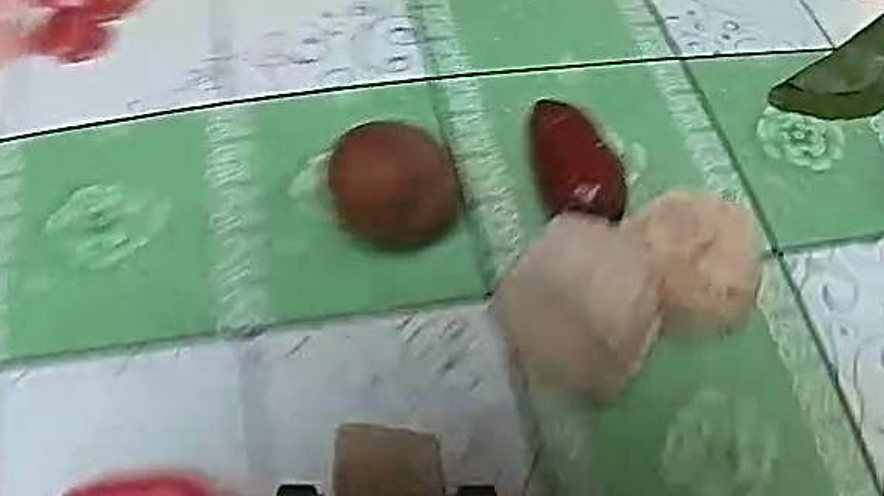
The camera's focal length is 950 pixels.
I'm curious how wide the round brown fruit is. Answer 'NOT_FOUND' if you can't see it.
Answer: 2.4 cm
